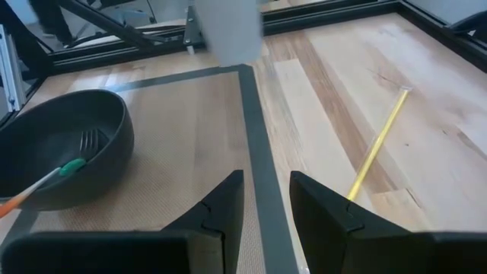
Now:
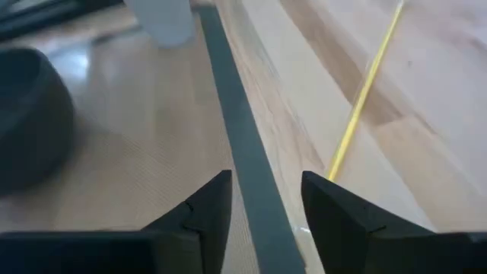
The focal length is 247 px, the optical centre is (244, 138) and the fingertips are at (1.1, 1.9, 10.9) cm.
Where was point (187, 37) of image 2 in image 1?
[226, 90]
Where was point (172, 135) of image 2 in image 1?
[207, 174]
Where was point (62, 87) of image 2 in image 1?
[130, 124]
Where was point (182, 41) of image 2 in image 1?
[221, 93]
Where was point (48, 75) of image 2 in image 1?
[125, 115]
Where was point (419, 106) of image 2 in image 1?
[411, 182]
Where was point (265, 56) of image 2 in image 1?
[289, 119]
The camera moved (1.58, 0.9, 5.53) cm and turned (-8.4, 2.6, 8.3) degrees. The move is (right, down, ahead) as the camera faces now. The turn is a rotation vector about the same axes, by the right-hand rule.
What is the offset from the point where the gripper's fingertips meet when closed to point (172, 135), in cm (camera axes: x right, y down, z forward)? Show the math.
Match in image 1: (207, 174)
Lens distortion: small
Without the rotation = (207, 174) rotated by (8.4, -2.6, -8.3) degrees = (199, 144)
Disparity in x = 199 − 172 = 27 px
Pixels from centre = 199 − 244 = -45 px
Depth = (focal length × move right − pixels from centre × move ahead) ÷ disparity = (247 × 1.58 − (-45) × 5.53) ÷ 27 = (390.26 − (-248.85)) ÷ 27 = 639.11 ÷ 27 = 23.7 cm
Right of the camera = (x − centre x) × depth ÷ focal length = (172 − 244) × 23.7 ÷ 247 = -6.9 cm
Down from the camera = (y − centre y) × depth ÷ focal length = (135 − 138) × 23.7 ÷ 247 = -0.3 cm
From the fingertips = (right, down, depth) − fingertips = (-6.9, -0.3, 23.7) − (1.1, 1.9, 10.9) = (-8.0, -2.2, 12.8) cm
Between the fingers? no
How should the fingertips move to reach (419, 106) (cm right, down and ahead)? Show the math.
Match in image 1: (411, 182)
Lens distortion: small
Without the rotation = (411, 182) rotated by (8.4, -2.6, -8.3) degrees = (396, 122)
Disparity in x = 396 − 419 = -23 px
Pixels from centre = 396 − 244 = 152 px
Depth = (focal length × move right − pixels from centre × move ahead) ÷ disparity = (247 × 1.58 − 152 × 5.53) ÷ (-23) = (390.26 − 840.56) ÷ (-23) = -450.3 ÷ (-23) = 19.6 cm
Right of the camera ≈ 14.1 cm
Down from the camera ≈ -2.5 cm
From the fingertips = (right, down, depth) − fingertips = (14.1, -2.5, 19.6) − (1.1, 1.9, 10.9) = (13.0, -4.4, 8.7) cm
Between the fingers? no
